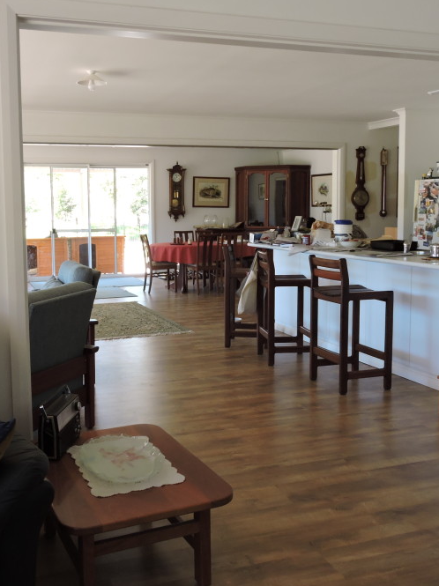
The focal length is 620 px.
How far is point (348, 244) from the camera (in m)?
5.582
